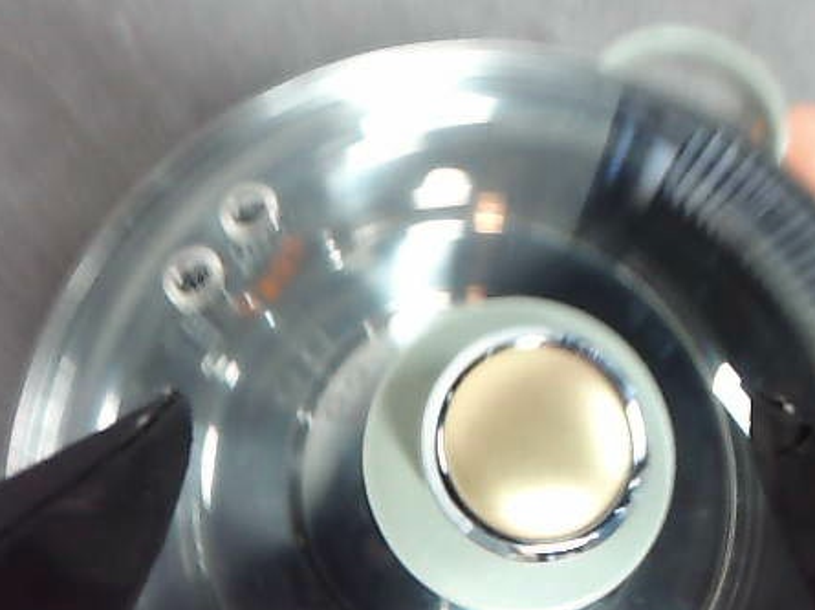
Q1. Horizontally speaking, is the knob at (522, 453) right of the tool tip?
A1. yes

Q2. Estimate the camera's range to the knob at (522, 453).
A2. 17.1 cm

